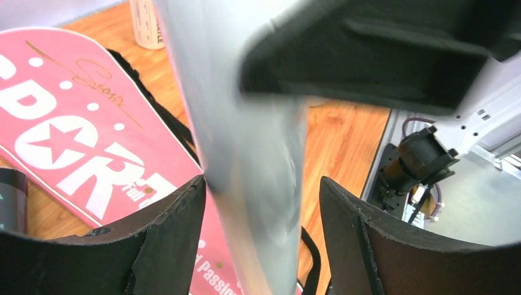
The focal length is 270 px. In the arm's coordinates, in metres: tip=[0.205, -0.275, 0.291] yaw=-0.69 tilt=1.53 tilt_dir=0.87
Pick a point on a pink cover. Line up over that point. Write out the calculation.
Pink cover: pixel (87, 138)
Going straight down, the gripper lands at: (262, 181)
Gap right in the image ≈ -0.230 m
Gap up in the image ≈ 0.190 m
Image right, in the arm's axes = (cos(yaw), sin(yaw)) = (cos(-0.69), sin(-0.69)) = (0.771, -0.637)
Image up, in the arm's axes = (-sin(yaw), cos(yaw)) = (0.637, 0.771)
Move = gap right × image right + gap up × image up = -0.230 × (0.771, -0.637) + 0.190 × (0.637, 0.771) = (-0.056, 0.293) m
New position = tip + move = (0.205, -0.275) + (-0.056, 0.293) = (0.149, 0.018) m
Distance to move = √((-0.056)² + 0.293²) = 0.298 m
Lined up already (within 0.02 m)? 0.298 ≥ 0.02, so no
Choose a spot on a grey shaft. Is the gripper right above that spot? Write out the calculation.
Grey shaft: pixel (248, 132)
Going straight down, the gripper lands at: (262, 181)
Gap right in the image ≈ -0.017 m
Gap up in the image ≈ -0.006 m, ignoring height (the point only appears above the landing spot because of the viewpoint)
Image right, in the arm's axes = (cos(yaw), sin(yaw)) = (cos(-0.69), sin(-0.69)) = (0.771, -0.637)
Image up, in the arm's axes = (-sin(yaw), cos(yaw)) = (0.637, 0.771)
Move = gap right × image right + gap up × image up = -0.017 × (0.771, -0.637) + (-0.006) × (0.637, 0.771) = (-0.017, 0.006) m
New position = tip + move = (0.205, -0.275) + (-0.017, 0.006) = (0.188, -0.269) m
Distance to move = √((-0.017)² + 0.006²) = 0.018 m
Lined up (within 0.02 m)? 0.018 < 0.02, so yes
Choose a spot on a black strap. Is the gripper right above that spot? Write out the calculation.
Black strap: pixel (178, 128)
Going straight down, the gripper lands at: (262, 181)
Gap right in the image ≈ -0.099 m
Gap up in the image ≈ 0.244 m
Image right, in the arm's axes = (cos(yaw), sin(yaw)) = (cos(-0.69), sin(-0.69)) = (0.771, -0.637)
Image up, in the arm's axes = (-sin(yaw), cos(yaw)) = (0.637, 0.771)
Move = gap right × image right + gap up × image up = -0.099 × (0.771, -0.637) + 0.244 × (0.637, 0.771) = (0.079, 0.251) m
New position = tip + move = (0.205, -0.275) + (0.079, 0.251) = (0.284, -0.024) m
Distance to move = √(0.079² + 0.251²) = 0.263 m
Lined up (within 0.02 m)? 0.263 ≥ 0.02, so no
